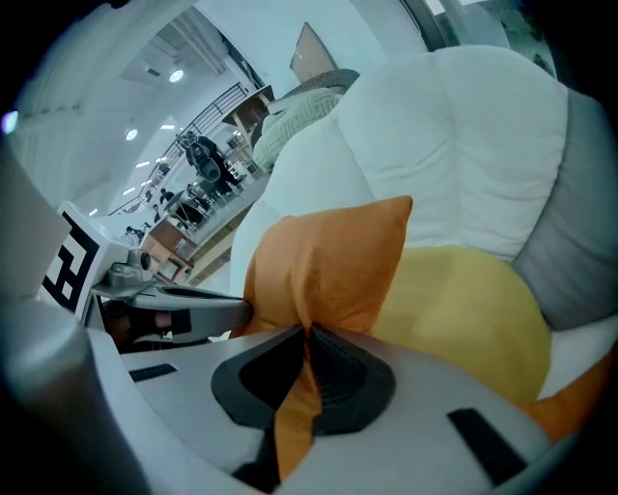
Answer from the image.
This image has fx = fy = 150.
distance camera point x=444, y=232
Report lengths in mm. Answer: Roughly 199 millimeters.
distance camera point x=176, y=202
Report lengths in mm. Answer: Roughly 1996 millimeters.
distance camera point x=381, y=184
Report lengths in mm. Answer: Roughly 240 millimeters.
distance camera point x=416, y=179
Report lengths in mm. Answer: Roughly 197 millimeters.
